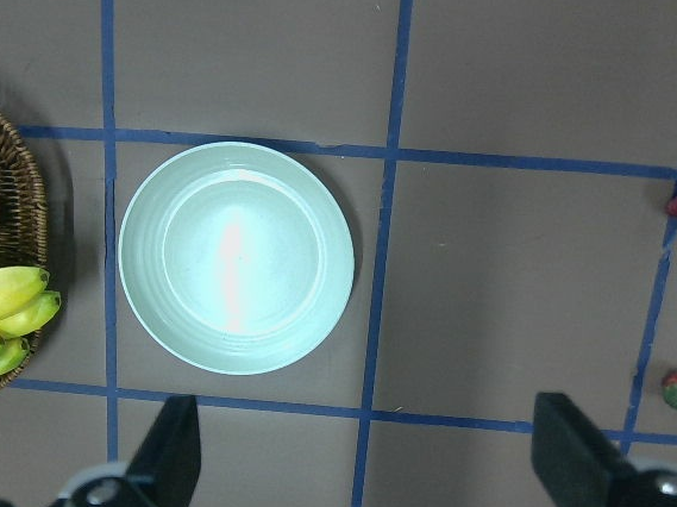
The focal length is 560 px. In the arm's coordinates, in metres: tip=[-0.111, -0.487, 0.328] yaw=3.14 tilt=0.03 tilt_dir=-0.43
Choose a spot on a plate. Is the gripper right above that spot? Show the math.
Plate: pixel (237, 260)
Where the gripper would land: (357, 242)
Gap right in the image ~ -0.105 m
Gap up in the image ~ -0.013 m
Image right, in the arm's axes = (cos(yaw), sin(yaw)) = (cos(3.14), sin(3.14)) = (-1.000, 0.002)
Image up, in the arm's axes = (-sin(yaw), cos(yaw)) = (-0.002, -1.000)
Move = gap right * image right + gap up * image up = -0.105 * (-1.000, 0.002) + (-0.013) * (-0.002, -1.000) = (0.105, 0.013) m
Goal = tip + move = (-0.111, -0.487) + (0.105, 0.013) = (-0.006, -0.474) m
Length of the move = sqrt(0.105**2 + 0.013**2) = 0.106 m
Lined up (within 0.02 m)? 0.106 >= 0.02, so no
